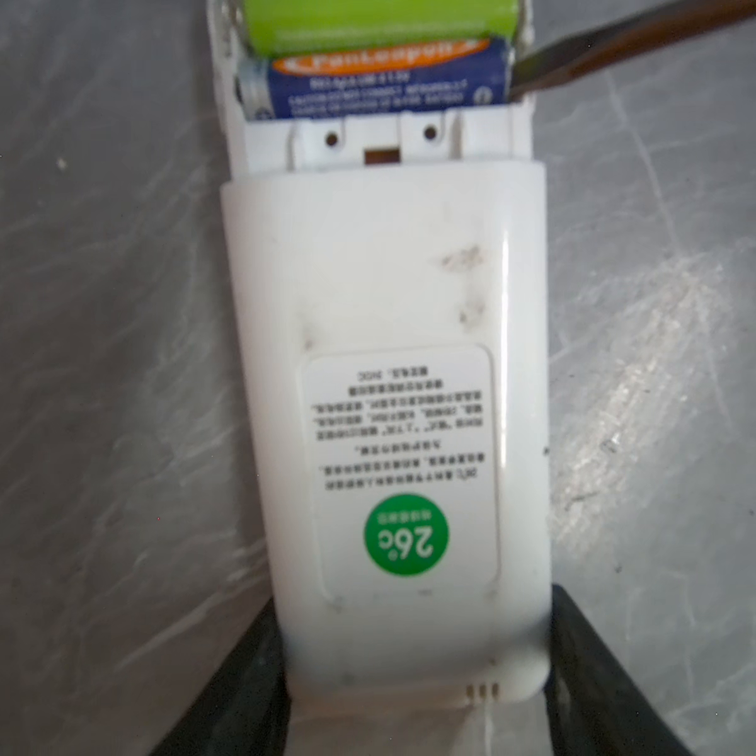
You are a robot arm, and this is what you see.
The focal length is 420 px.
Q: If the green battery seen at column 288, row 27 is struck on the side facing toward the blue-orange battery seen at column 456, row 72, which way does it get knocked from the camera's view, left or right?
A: left
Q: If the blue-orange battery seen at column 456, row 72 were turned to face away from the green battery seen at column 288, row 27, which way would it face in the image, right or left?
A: right
